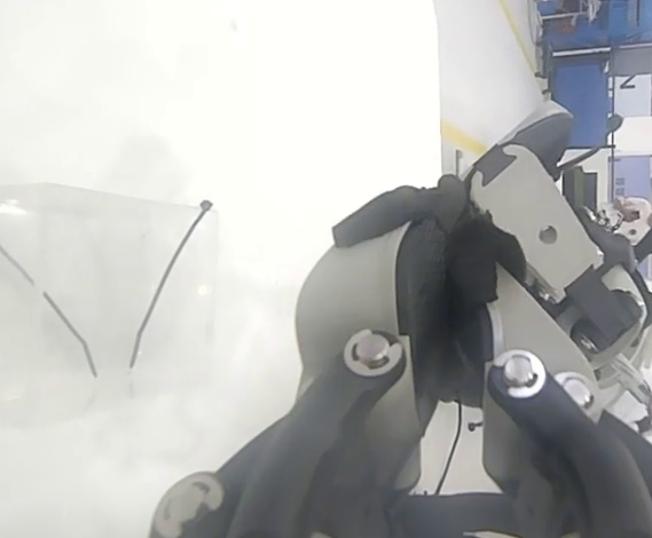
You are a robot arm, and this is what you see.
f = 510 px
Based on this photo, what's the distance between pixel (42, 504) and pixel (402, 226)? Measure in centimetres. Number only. 23.8
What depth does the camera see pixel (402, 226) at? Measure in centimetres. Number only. 12.8
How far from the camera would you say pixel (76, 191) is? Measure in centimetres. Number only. 28.9
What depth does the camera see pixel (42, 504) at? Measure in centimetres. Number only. 28.1
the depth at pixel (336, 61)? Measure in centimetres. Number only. 49.4
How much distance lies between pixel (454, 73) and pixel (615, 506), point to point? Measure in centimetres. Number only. 314.8
